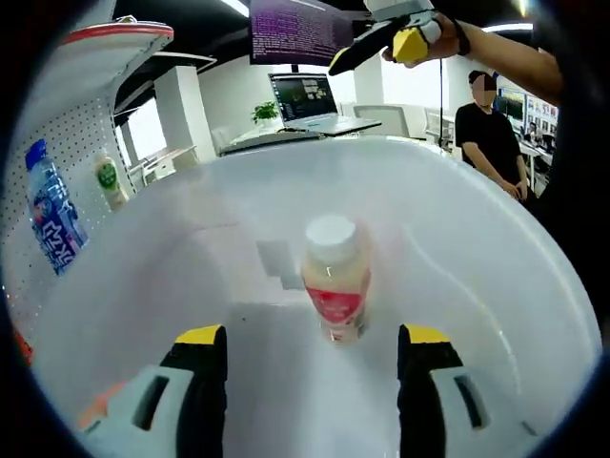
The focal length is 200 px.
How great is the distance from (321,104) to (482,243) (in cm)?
91.7

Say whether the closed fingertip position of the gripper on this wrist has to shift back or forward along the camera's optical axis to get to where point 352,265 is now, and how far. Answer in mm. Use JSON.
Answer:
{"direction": "forward", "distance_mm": 32}

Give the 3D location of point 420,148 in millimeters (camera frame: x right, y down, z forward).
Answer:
(88, -68, 135)

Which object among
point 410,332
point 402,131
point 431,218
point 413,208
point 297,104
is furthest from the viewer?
point 402,131

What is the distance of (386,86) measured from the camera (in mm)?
3220

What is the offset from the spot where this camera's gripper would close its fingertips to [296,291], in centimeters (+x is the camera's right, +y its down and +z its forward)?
(-1.8, 3.2, 14.8)

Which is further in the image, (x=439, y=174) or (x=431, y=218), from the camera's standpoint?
(x=431, y=218)

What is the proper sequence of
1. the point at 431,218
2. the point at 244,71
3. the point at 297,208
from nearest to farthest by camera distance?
the point at 431,218, the point at 297,208, the point at 244,71

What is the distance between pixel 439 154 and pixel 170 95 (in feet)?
15.22

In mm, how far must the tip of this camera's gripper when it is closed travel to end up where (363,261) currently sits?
65

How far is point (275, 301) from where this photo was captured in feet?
0.93

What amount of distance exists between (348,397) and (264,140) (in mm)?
293

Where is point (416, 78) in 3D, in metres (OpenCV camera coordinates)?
(2.236, -3.279, 2.916)

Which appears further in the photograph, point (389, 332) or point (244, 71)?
point (244, 71)

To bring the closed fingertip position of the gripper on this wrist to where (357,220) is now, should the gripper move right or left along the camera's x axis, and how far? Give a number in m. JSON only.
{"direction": "right", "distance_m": 0.048}

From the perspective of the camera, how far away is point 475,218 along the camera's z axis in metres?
0.08

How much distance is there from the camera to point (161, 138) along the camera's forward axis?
3.28 meters

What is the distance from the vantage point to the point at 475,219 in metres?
0.08

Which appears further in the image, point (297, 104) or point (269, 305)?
point (297, 104)

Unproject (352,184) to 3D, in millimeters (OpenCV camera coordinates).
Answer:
(37, -43, 178)

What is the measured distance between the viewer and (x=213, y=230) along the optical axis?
22.1 cm

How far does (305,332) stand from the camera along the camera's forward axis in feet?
0.83

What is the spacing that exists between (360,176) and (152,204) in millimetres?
221

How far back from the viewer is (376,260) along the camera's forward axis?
0.20 m

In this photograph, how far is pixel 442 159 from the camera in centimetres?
11.0

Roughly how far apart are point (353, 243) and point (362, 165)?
0.07m

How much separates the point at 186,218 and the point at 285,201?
0.13 meters
